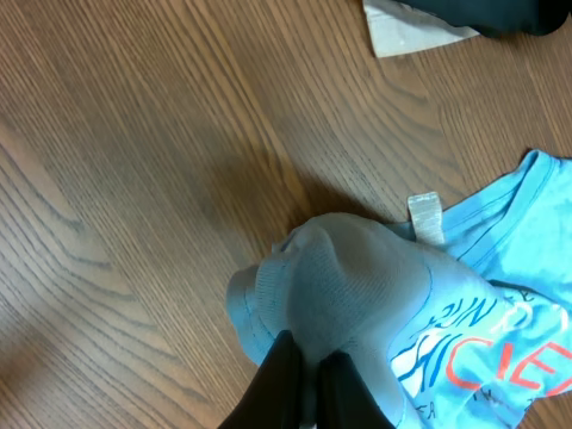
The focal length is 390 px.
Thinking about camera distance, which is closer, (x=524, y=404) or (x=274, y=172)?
(x=274, y=172)

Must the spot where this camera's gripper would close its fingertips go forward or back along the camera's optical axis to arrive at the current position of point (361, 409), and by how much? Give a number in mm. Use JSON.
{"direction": "back", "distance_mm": 36}

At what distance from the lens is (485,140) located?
0.317m

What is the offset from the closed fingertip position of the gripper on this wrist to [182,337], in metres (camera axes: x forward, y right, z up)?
(0.229, -0.090, -0.068)

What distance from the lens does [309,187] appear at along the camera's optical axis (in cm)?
31.2

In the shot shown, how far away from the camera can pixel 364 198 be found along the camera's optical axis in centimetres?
31.7

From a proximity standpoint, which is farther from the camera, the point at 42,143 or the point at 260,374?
the point at 42,143

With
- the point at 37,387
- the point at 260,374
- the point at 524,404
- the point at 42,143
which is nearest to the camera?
the point at 260,374

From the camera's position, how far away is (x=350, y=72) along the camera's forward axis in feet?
0.979

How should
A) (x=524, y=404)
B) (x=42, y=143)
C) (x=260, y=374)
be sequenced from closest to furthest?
(x=260, y=374), (x=42, y=143), (x=524, y=404)

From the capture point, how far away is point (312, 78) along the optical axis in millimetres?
297

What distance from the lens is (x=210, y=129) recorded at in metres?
0.297

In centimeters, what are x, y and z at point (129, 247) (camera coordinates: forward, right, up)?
(30.8, -12.1, -2.5)

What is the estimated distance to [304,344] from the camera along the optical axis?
87 mm

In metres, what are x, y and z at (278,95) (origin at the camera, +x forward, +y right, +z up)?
(0.297, -0.005, 0.091)

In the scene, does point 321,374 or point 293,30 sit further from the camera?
point 293,30

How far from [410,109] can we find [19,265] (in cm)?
32.6

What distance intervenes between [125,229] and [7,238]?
8.4 cm

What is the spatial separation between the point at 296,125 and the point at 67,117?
166 mm

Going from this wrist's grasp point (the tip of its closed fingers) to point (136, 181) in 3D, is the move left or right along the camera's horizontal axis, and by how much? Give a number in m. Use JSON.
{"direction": "left", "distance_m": 0.118}

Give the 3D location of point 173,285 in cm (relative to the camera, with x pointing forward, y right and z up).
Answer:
(31.6, -9.0, -5.7)

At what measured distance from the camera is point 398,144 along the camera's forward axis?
31.2 centimetres

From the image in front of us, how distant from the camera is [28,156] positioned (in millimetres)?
290

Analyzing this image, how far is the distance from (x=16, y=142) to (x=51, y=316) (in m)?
0.134

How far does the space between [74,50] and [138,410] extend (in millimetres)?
287

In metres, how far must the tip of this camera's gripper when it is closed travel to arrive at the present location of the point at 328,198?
0.226

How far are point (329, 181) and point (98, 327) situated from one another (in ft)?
0.716
